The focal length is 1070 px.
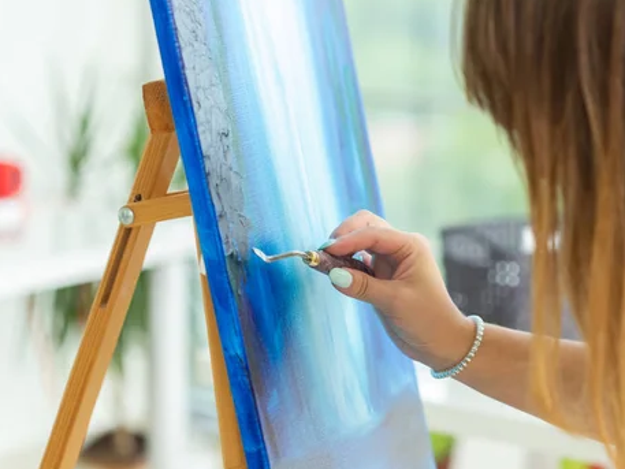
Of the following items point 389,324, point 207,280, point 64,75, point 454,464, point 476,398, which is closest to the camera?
point 207,280

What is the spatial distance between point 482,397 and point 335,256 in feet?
2.70

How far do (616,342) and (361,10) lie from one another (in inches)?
94.9

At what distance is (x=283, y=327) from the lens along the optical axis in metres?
0.90

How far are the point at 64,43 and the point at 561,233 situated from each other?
6.75 feet

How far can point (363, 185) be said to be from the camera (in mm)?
1178

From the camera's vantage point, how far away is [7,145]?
2.54 metres

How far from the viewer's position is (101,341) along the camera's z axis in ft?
3.05

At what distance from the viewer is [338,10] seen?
3.95ft

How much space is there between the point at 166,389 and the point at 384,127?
131cm

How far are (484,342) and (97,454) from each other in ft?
5.38

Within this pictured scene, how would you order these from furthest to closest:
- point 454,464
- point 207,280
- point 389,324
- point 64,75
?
point 64,75 → point 454,464 → point 389,324 → point 207,280

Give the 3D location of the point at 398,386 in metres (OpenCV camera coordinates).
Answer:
(0.09, 0.16, 1.14)

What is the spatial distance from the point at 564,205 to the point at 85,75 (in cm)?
205

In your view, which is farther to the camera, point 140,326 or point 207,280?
point 140,326

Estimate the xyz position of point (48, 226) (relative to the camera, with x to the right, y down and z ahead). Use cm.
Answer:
(-48, -1, 196)

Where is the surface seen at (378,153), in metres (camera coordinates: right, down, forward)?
(0.20, -0.24, 3.22)

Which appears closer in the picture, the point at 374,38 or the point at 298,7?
the point at 298,7

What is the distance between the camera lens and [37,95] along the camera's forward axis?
2.60 meters

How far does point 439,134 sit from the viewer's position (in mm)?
3136

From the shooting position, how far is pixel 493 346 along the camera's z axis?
106 centimetres

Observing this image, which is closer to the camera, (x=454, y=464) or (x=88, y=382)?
(x=88, y=382)

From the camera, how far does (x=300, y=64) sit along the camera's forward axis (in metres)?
1.06
